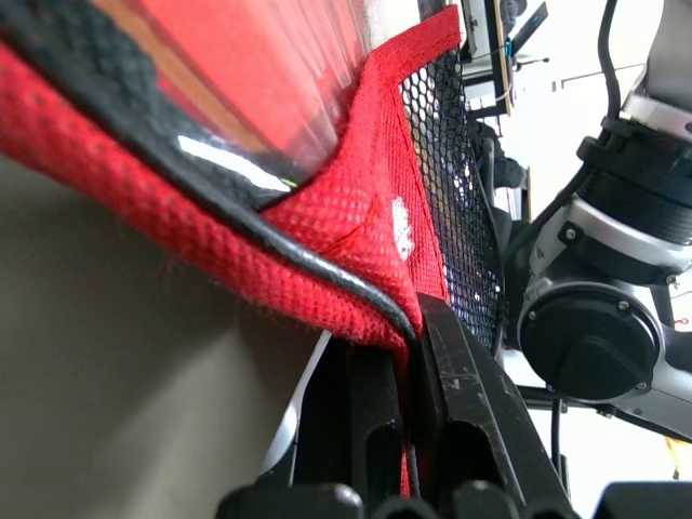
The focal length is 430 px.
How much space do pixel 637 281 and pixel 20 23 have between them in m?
0.246

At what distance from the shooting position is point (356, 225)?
63 mm

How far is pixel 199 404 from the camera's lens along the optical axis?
0.091 metres

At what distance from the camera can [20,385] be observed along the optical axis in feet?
0.256

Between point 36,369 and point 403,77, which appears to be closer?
point 36,369

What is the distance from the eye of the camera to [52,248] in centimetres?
7.9

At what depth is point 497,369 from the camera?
0.067m

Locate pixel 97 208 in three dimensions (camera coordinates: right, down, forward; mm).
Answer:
(-44, -9, 75)

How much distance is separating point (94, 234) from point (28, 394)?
0.108ft

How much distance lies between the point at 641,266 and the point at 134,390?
8.85 inches

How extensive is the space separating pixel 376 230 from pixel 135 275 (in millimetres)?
47

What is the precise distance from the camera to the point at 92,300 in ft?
0.272

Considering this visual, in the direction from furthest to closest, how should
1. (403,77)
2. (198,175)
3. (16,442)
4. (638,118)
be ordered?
(638,118)
(403,77)
(16,442)
(198,175)

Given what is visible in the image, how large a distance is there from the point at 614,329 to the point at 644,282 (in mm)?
29

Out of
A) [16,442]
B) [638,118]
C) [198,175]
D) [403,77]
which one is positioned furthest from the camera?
[638,118]

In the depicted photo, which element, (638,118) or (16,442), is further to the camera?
(638,118)

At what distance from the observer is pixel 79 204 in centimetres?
7.5

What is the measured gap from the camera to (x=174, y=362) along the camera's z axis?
0.089 metres

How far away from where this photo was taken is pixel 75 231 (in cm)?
7.7

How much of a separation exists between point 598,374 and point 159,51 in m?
0.236

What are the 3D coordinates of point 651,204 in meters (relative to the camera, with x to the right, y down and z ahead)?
(0.144, -0.027, 0.199)

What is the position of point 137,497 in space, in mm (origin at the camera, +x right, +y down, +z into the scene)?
(-40, 45, 81)

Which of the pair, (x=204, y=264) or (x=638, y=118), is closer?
(x=204, y=264)
